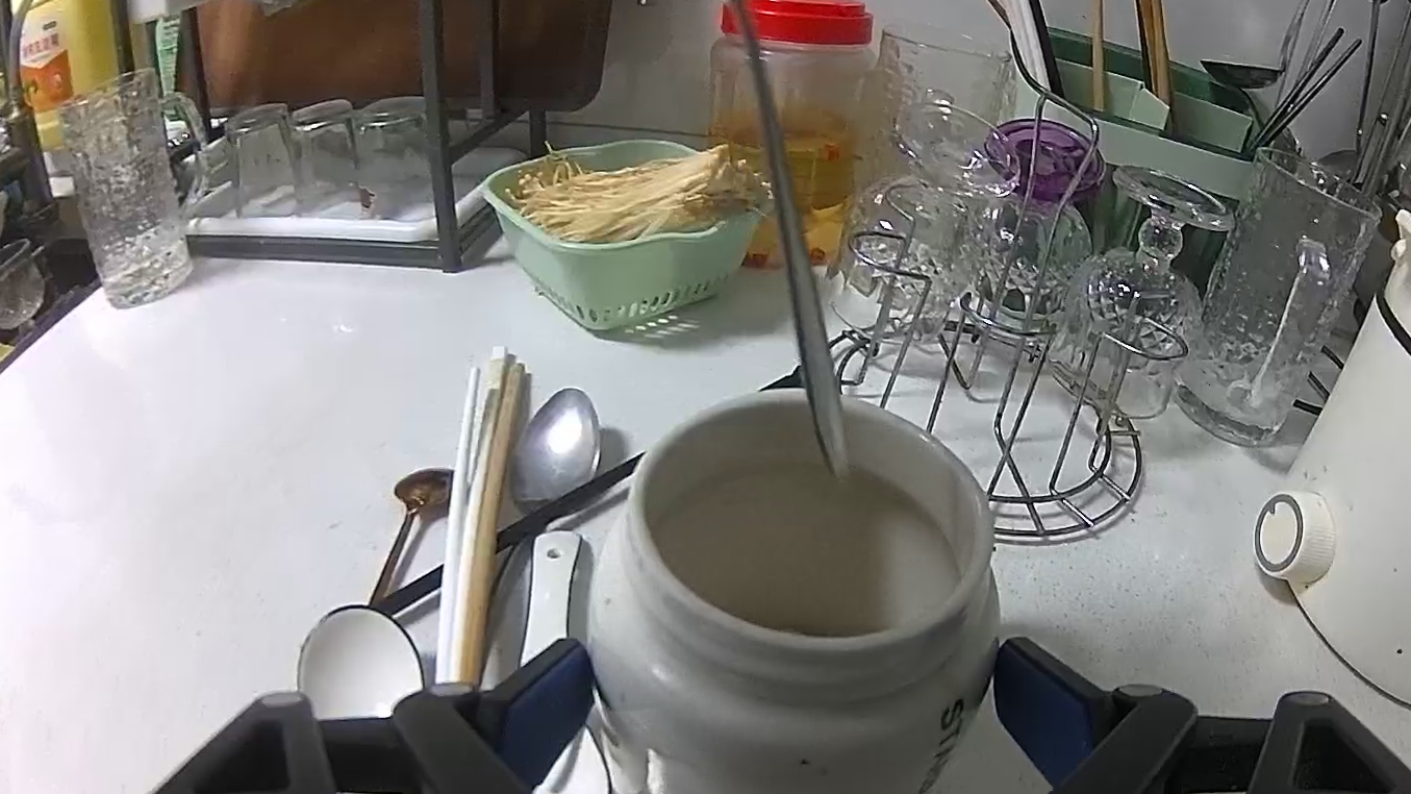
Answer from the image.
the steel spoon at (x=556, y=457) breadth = 0.041 meters
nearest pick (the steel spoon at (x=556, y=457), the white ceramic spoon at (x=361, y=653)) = the white ceramic spoon
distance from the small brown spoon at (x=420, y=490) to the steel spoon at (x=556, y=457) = 0.062 meters
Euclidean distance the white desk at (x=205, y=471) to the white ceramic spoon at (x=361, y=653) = 0.160 meters
